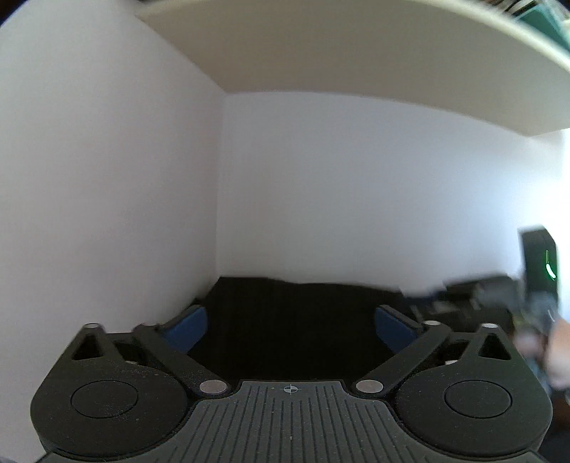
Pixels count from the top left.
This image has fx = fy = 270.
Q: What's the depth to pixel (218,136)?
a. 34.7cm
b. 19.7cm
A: a
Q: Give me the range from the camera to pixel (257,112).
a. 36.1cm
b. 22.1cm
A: a
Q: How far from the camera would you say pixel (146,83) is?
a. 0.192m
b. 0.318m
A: a
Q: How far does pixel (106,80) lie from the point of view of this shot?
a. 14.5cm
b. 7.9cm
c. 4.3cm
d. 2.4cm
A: a
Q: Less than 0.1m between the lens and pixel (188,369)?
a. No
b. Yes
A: b
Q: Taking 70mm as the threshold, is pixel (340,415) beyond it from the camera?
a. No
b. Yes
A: a
